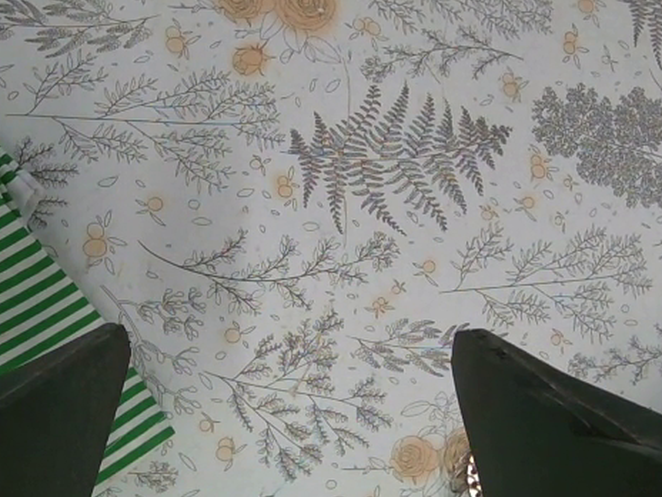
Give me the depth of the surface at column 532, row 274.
approximately 38.8cm

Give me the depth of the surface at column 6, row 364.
approximately 28.0cm

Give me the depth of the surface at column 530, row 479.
approximately 10.5cm

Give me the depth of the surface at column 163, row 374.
approximately 31.4cm

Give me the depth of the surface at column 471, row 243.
approximately 37.7cm

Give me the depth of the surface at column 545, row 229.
approximately 39.4cm

